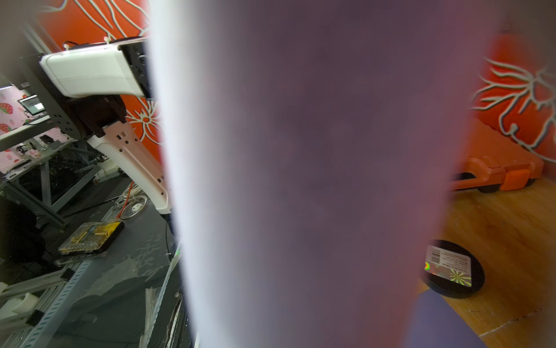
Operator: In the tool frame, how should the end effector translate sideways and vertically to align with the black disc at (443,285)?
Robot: right 25.8 centimetres; down 19.0 centimetres
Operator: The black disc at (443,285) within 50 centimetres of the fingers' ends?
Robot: yep
